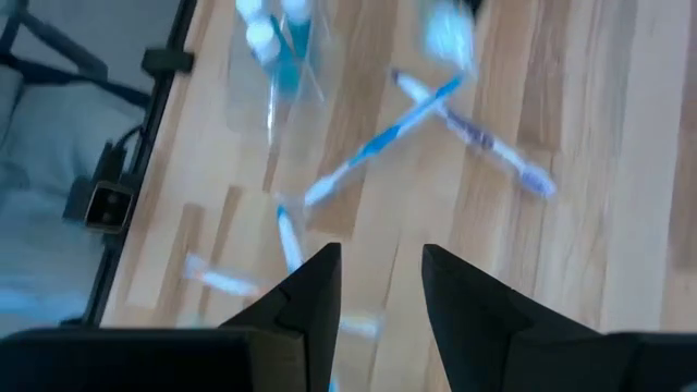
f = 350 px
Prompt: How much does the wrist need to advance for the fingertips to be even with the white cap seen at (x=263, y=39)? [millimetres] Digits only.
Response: 204

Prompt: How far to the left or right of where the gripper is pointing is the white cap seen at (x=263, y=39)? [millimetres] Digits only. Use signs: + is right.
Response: -78

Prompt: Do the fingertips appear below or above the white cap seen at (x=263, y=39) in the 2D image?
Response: below

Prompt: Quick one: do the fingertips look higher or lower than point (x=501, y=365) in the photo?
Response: higher

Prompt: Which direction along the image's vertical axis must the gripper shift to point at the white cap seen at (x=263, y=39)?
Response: up

